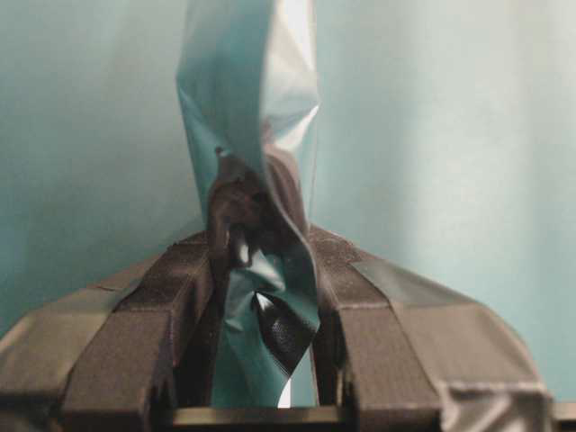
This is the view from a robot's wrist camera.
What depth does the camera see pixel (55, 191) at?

approx. 155 millimeters

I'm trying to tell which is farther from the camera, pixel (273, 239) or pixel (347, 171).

pixel (347, 171)

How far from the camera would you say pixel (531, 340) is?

approx. 157 millimeters

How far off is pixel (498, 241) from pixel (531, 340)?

approx. 29 millimeters

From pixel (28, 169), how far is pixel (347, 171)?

approx. 90 millimeters

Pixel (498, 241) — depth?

approx. 167 millimeters

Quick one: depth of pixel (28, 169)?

approx. 157 millimeters

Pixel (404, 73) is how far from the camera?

approx. 189 millimeters

